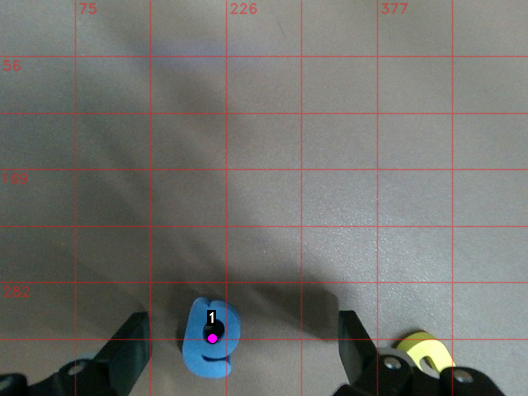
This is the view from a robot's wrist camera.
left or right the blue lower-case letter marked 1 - left
